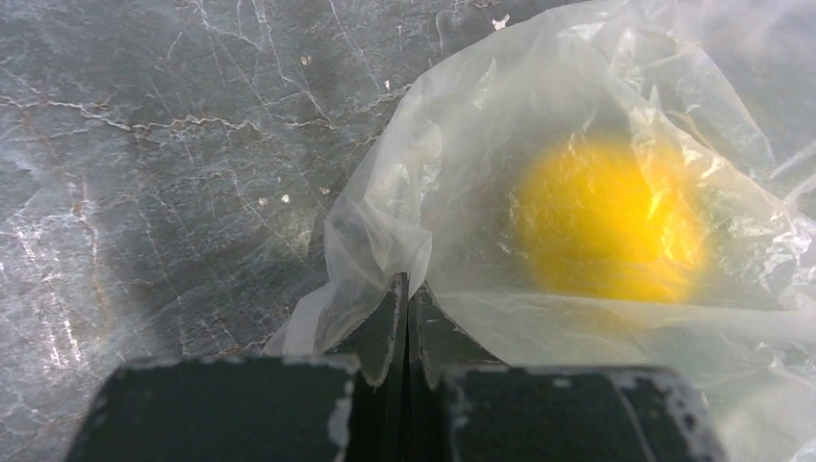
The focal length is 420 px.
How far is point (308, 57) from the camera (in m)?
0.13
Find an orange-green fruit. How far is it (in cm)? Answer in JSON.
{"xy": [610, 226], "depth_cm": 18.4}
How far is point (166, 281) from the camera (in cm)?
11.8
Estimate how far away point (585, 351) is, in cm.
17.8
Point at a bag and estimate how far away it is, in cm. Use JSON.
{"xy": [622, 93], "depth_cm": 18.2}
